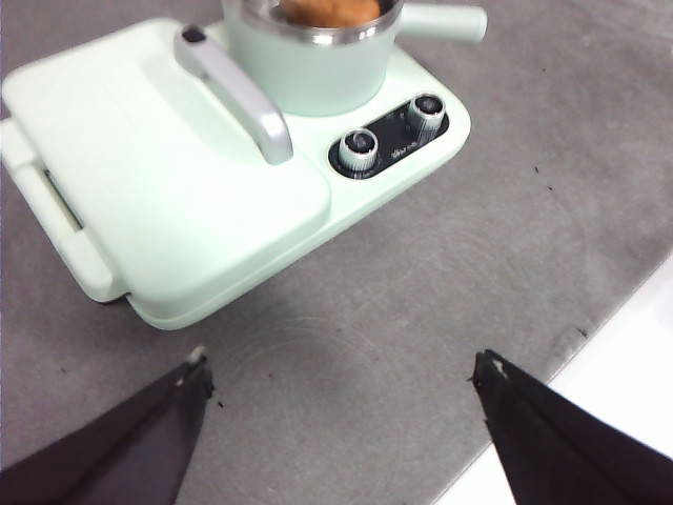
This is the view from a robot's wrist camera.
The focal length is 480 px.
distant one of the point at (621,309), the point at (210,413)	the point at (621,309)
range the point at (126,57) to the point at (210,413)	30.5 cm
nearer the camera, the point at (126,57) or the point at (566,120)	the point at (126,57)
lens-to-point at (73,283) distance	40.1 cm
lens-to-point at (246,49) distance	39.8 cm
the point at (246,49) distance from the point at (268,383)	27.4 cm
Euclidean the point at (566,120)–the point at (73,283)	54.2 cm
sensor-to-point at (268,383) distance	38.1 cm
